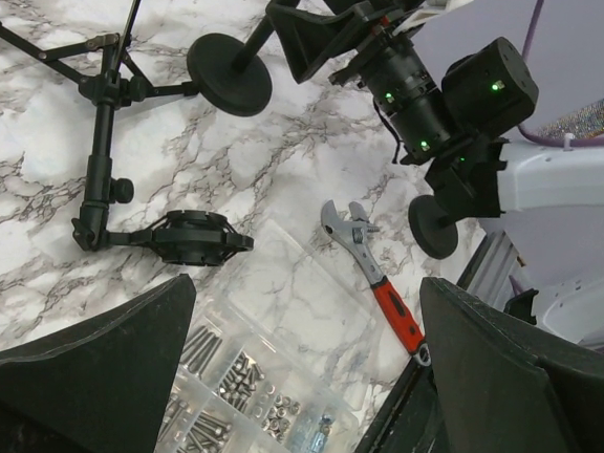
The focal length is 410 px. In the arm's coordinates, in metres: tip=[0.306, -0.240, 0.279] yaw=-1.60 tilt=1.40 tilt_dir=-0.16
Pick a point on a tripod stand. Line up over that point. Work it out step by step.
Tripod stand: at (112, 92)
Going straight down, the gripper lands at: (127, 377)
Offset right in the picture ≈ -0.073 m
Offset up in the picture ≈ 0.216 m
Picture right, in the arm's axes = (cos(yaw), sin(yaw)) = (cos(-1.60), sin(-1.60)) = (-0.029, -1.000)
Picture up, in the arm's axes = (-sin(yaw), cos(yaw)) = (1.000, -0.029)
Move = offset right × picture right + offset up × picture up = -0.073 × (-0.029, -1.000) + 0.216 × (1.000, -0.029) = (0.218, 0.067) m
Target = tip + move = (0.306, -0.240) + (0.218, 0.067) = (0.524, -0.173) m
Length of the move = √(0.218² + 0.067²) = 0.228 m
Lined up to begin with (within 0.02 m)? 0.228 ≥ 0.02, so no
